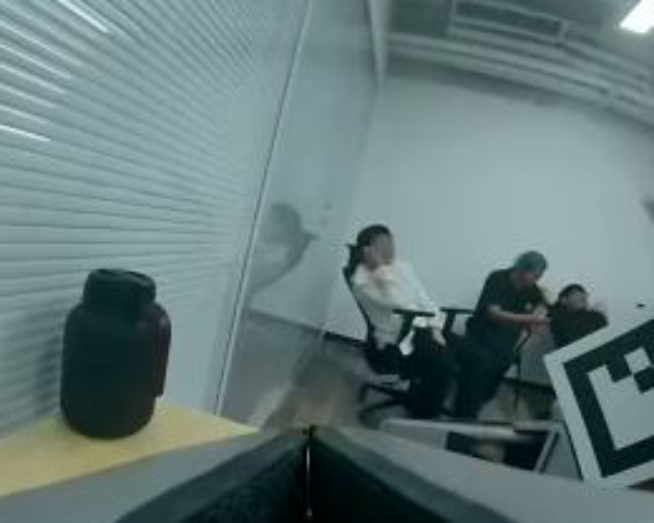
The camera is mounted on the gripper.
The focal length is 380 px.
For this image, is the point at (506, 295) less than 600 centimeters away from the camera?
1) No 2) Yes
2)
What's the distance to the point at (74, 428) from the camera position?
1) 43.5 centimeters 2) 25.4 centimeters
1)
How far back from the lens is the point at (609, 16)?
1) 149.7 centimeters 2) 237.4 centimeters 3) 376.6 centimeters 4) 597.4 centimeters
2)
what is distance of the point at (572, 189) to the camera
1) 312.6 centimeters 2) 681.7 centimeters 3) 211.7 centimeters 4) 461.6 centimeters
1)
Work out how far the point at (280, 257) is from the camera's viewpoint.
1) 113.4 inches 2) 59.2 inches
2)
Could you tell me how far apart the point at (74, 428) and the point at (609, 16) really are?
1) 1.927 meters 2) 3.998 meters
2)
